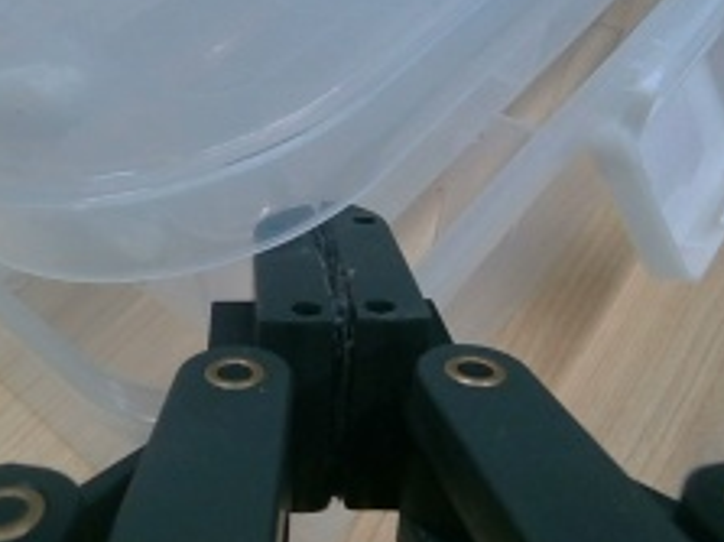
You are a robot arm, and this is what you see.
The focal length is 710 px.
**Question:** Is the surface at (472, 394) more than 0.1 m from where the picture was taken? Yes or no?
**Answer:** no

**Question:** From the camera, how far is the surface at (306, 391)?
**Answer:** 8.6 cm

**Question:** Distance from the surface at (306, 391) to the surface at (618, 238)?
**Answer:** 21.5 cm

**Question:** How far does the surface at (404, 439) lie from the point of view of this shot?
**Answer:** 8.8 cm

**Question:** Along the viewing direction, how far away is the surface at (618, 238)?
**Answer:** 27.5 cm

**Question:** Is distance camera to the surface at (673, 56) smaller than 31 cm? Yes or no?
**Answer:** yes

